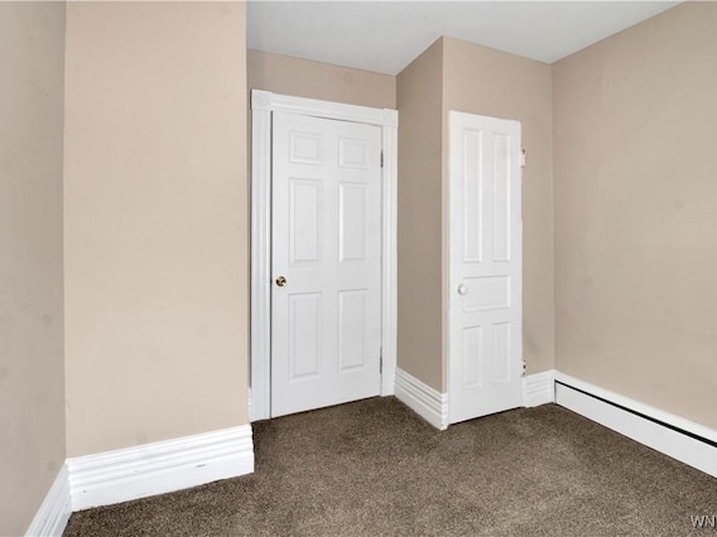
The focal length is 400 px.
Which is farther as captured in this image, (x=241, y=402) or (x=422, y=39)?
(x=422, y=39)

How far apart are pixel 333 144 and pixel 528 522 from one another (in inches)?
91.4

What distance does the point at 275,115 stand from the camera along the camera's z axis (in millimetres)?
2531

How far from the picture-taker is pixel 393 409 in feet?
8.78

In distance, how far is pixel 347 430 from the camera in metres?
2.37

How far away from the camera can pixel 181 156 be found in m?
1.77

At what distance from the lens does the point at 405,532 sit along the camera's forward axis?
4.98ft

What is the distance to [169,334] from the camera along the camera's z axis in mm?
1778

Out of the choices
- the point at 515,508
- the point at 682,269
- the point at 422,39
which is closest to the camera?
the point at 515,508

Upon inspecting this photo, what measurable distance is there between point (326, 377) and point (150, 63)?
2040 mm

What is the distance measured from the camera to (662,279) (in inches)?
83.0

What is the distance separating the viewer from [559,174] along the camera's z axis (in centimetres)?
269

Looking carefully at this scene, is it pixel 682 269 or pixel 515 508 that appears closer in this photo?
pixel 515 508

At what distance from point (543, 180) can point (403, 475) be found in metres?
2.08

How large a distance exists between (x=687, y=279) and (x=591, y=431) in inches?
39.7

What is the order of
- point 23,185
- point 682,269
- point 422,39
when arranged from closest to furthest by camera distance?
point 23,185 → point 682,269 → point 422,39

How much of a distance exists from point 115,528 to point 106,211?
1262 mm

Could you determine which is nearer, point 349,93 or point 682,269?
point 682,269

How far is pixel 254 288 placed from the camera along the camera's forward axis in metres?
2.50

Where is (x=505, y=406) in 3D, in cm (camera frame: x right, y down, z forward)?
(97, 91, 260)

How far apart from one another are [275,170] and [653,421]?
2.62 metres

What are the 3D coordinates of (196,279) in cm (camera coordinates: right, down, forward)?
(-74, 5, 181)

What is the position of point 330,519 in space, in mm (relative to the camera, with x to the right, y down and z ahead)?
(-114, 1011, 1592)
